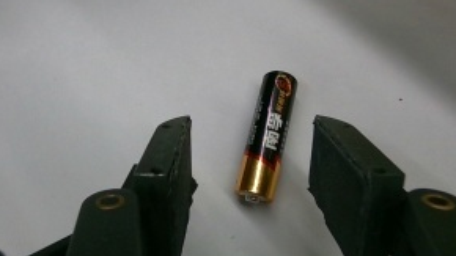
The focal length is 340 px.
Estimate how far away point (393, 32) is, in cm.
14.9
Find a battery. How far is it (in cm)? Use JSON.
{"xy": [268, 132], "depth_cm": 12.2}
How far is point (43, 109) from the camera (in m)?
0.15
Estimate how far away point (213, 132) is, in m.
0.14
